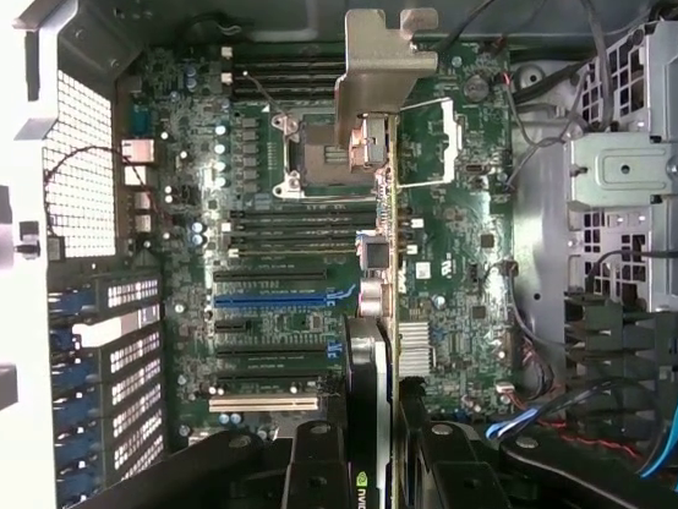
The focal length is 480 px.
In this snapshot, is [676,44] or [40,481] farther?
[676,44]

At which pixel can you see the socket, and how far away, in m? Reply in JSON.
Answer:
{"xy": [323, 152], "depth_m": 0.385}

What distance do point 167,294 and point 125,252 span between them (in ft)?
0.16

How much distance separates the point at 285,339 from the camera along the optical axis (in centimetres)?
39.0

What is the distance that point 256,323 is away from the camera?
38.9 cm

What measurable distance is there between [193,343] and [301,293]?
96 mm

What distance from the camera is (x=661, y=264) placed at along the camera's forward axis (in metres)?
0.32

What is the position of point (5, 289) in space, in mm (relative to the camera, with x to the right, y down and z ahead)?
(-280, 29, 404)

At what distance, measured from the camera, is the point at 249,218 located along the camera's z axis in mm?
384

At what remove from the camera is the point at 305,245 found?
0.39m

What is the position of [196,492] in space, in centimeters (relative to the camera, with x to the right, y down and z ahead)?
(-2.7, 4.5, 9.0)

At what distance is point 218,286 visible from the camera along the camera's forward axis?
38.8cm

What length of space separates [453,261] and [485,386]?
0.11m

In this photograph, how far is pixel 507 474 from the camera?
101mm

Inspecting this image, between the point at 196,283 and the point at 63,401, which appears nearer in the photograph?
the point at 63,401

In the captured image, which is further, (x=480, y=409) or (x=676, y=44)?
(x=480, y=409)

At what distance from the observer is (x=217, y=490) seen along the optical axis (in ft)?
0.31

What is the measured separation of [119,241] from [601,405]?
0.36 meters
